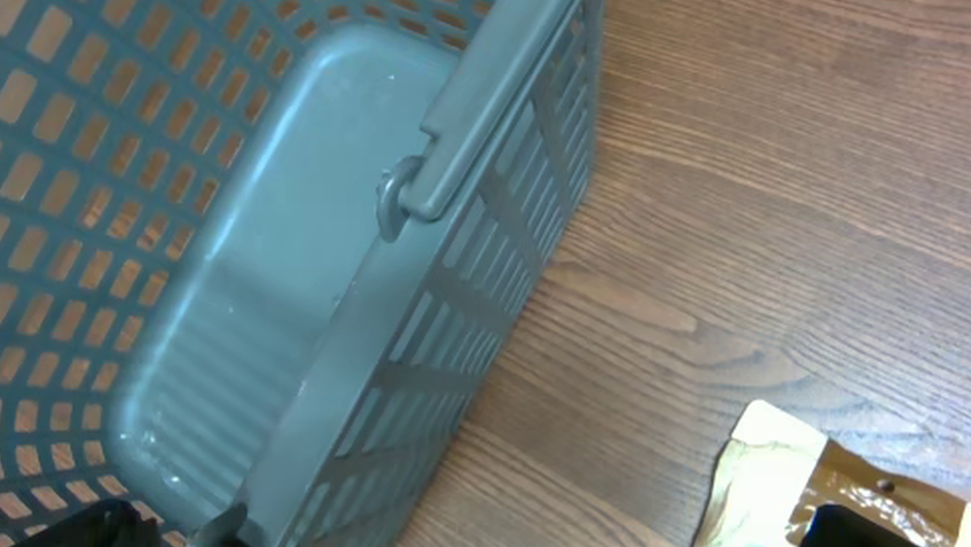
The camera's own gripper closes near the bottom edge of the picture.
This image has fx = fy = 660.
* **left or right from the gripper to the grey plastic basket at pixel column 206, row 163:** left
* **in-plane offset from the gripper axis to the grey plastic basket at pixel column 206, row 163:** 6.7 inches left / 1.3 inches down
